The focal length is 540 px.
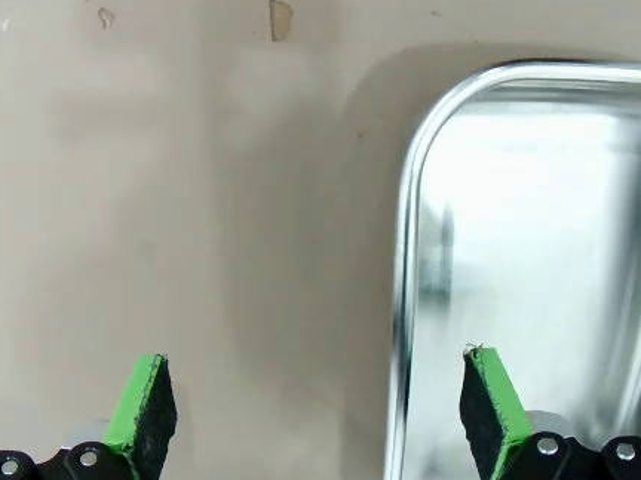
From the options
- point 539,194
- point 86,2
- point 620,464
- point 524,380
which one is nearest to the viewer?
point 620,464

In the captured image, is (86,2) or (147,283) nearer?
(86,2)

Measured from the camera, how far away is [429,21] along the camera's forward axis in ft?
0.50

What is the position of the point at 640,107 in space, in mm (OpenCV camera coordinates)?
(111, -45, 160)

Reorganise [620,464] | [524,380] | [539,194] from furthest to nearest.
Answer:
[524,380] → [539,194] → [620,464]

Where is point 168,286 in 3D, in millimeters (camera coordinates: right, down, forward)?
(-51, 16, 176)

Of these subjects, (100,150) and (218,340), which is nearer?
(100,150)

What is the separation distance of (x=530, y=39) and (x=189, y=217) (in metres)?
0.12

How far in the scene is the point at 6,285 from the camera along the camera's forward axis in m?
0.17

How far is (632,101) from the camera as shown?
0.16 metres

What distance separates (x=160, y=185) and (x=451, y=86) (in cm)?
9.6

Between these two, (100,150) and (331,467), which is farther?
(331,467)

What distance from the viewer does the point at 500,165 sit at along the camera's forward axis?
0.17 metres

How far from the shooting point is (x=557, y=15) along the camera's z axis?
151 millimetres

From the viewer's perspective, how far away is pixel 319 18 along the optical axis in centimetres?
15.1

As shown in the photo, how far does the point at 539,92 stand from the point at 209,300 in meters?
0.13

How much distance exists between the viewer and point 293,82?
0.16 meters

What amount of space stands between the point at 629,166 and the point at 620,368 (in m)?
0.08

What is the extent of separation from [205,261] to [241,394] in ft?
0.17

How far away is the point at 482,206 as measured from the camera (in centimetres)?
16.9

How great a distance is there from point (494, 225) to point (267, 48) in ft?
0.30

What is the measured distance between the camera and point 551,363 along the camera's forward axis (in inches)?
7.43

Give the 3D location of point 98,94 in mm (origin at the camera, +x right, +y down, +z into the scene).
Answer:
(-70, -46, 155)
